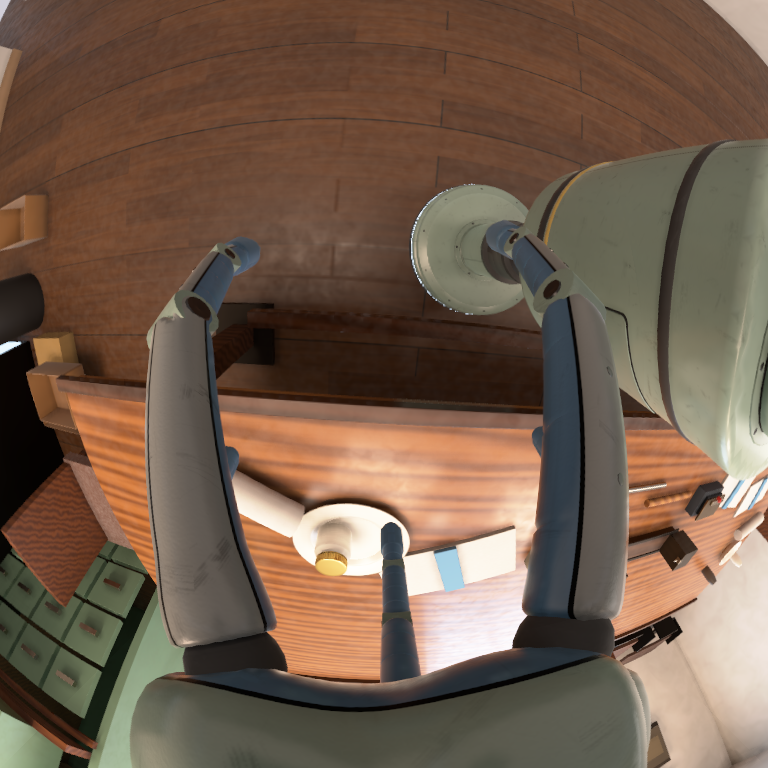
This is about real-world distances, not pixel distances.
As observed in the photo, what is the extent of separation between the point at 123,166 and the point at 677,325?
1861 mm

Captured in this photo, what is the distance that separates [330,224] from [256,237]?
0.30m

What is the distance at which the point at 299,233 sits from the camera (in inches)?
45.35

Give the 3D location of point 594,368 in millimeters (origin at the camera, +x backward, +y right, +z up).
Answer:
(-49, 37, 3)

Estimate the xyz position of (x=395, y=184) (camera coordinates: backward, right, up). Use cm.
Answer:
(-108.7, 4.3, 74.8)

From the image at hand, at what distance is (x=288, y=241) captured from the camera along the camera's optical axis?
3.813 ft

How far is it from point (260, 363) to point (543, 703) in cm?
142.1

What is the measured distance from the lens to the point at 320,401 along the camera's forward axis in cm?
48.4

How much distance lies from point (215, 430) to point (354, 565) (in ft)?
2.36

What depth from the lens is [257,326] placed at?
3.657 ft

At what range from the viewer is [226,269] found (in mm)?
94

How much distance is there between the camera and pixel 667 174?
148 mm

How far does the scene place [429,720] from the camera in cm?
1.8

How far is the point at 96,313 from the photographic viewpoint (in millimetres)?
1216

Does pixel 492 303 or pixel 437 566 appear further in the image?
pixel 492 303

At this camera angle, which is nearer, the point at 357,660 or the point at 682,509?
the point at 682,509

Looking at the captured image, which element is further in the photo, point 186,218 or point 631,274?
point 186,218

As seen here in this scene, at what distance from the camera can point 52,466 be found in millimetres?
1442

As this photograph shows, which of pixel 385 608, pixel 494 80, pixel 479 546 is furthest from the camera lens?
pixel 494 80

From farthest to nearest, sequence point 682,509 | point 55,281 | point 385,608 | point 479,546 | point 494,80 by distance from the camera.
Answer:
point 55,281, point 494,80, point 682,509, point 479,546, point 385,608

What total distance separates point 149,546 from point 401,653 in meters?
0.94

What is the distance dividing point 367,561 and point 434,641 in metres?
0.59

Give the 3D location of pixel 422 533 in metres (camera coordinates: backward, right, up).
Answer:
(-0.633, 0.079, -0.309)
